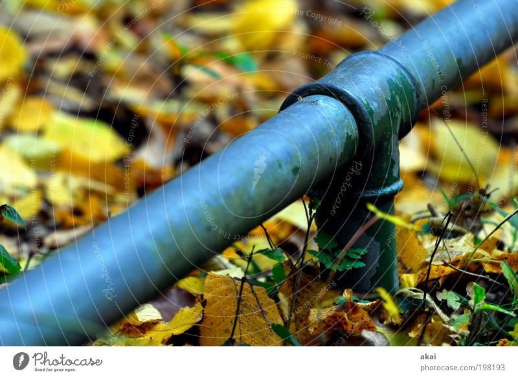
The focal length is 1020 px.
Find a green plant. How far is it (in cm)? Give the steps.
Location: (334, 253)
Edges: (315, 241), (364, 265)
Size in the image = √((364 − 315)² + (265 − 241)²) = 55 px
Physical size ≈ 4.0 cm
Depth = focal length × physical size / size in the image = 1020 × 4.0 / 55 = 74.2 cm
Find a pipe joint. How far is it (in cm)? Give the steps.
Location: (370, 95)
Edges: (297, 88), (419, 110)
Size in the image = √((419 − 297)² + (110 − 88)²) = 124 px
Physical size ≈ 8.7 cm
Depth = focal length × physical size / size in the image = 1020 × 8.7 / 124 = 71.6 cm
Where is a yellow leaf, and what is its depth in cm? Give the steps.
Location: (151, 326)
Edges: (96, 342), (202, 315)
Size in the image = √((202 − 96)² + (342 − 315)²) = 109 px
Physical size ≈ 7.9 cm
Depth = focal length × physical size / size in the image = 1020 × 7.9 / 109 = 73.9 cm
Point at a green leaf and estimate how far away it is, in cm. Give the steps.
Location: (239, 61)
Edges: (213, 53), (257, 66)
Size in the image = √((257 − 213)² + (66 − 53)²) = 46 px
Physical size ≈ 5.1 cm
Depth = focal length × physical size / size in the image = 1020 × 5.1 / 46 = 113.1 cm
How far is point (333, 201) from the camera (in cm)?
73.8
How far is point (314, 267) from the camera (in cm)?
76.2
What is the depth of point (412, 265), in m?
0.805
